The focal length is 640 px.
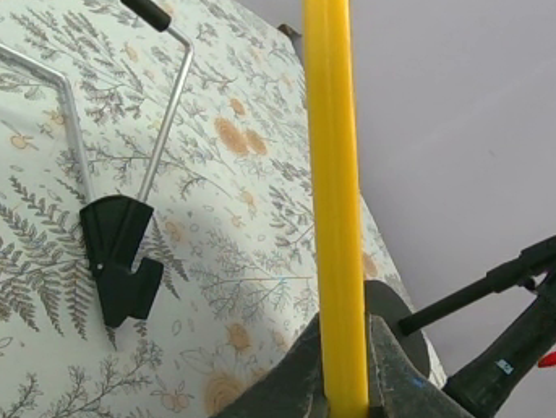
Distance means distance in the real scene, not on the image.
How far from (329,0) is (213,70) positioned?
53.9cm

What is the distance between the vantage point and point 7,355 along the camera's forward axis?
28.3cm

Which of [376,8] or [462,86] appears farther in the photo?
[376,8]

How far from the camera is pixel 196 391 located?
36.0 centimetres

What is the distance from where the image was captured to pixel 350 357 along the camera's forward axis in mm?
90

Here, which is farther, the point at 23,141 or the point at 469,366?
the point at 469,366

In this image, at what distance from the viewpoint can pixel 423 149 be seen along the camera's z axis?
783mm

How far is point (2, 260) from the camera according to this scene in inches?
12.22

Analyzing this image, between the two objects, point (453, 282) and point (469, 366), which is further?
point (453, 282)

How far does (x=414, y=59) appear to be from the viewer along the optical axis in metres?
0.811

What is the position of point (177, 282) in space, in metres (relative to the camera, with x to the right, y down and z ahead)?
(-0.061, 0.046, 0.400)

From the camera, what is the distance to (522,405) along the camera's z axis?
66.7 cm

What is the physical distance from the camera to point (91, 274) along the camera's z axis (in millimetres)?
348

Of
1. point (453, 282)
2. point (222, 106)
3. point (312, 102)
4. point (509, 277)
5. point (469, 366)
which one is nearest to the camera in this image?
point (312, 102)

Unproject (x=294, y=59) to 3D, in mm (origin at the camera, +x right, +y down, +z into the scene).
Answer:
(23, -191, 832)

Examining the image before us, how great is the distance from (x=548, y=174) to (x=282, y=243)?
1.122 feet

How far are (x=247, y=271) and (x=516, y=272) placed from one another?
235mm

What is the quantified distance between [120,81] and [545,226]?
1.543 ft

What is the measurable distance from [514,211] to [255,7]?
16.53 inches

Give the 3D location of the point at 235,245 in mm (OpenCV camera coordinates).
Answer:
(-30, 28, 478)

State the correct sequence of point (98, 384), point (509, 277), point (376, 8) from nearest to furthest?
point (98, 384), point (509, 277), point (376, 8)

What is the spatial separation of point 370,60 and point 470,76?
0.476 ft

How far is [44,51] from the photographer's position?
0.424 metres
